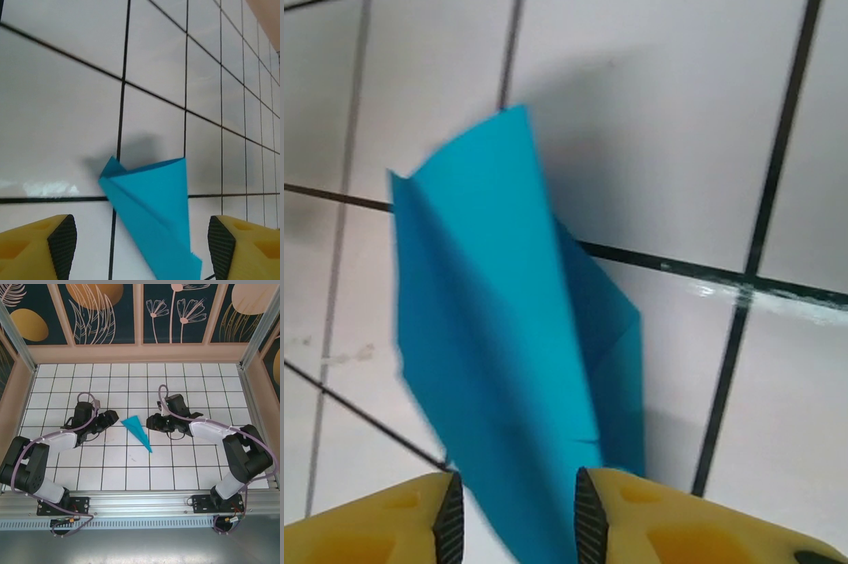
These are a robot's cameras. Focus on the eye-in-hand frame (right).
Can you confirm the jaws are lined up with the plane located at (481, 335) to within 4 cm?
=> yep
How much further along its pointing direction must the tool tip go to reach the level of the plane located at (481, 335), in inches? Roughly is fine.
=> 3
